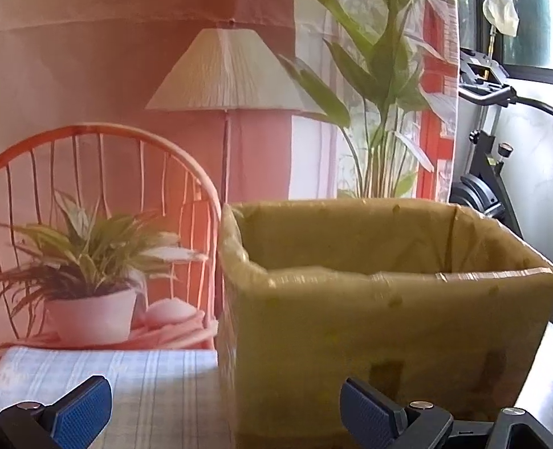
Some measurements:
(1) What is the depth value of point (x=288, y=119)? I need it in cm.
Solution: 64.8 cm
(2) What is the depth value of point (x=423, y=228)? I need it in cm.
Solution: 50.2 cm
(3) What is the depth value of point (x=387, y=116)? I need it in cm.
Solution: 72.4 cm
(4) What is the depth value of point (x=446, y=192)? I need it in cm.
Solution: 85.4 cm
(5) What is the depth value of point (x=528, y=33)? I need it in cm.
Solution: 153.6 cm
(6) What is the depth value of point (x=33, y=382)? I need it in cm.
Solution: 46.0 cm
